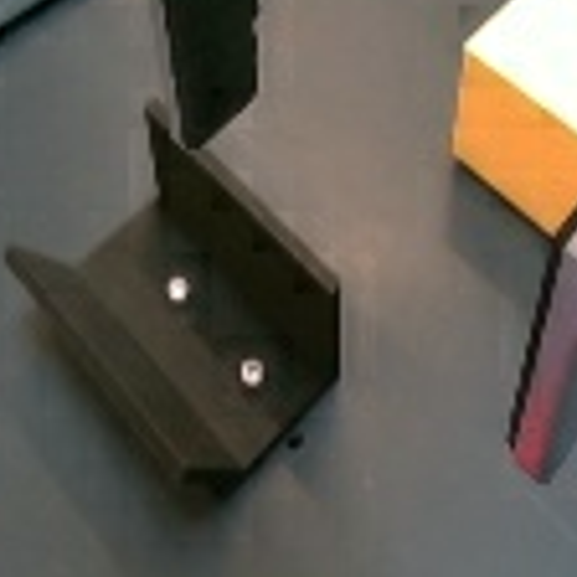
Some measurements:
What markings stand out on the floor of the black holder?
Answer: Two shiny, silvery round spots that look like screw heads stand out against the black.
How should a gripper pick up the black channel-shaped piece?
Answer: Check whether it is fastened down first, then grip one of its upright walls firmly without bending it.
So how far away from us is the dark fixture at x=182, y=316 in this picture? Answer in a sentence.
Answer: The dark fixture at x=182, y=316 lies at roughly 371 millimetres from the camera.
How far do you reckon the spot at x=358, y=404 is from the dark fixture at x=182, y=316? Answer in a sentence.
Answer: distance from the spot at x=358, y=404 to the dark fixture at x=182, y=316 is roughly 86 millimetres
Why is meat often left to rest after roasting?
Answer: Resting helps the meat hold on to its juices when it is cut.
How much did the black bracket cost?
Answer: Can't tell from the photo.
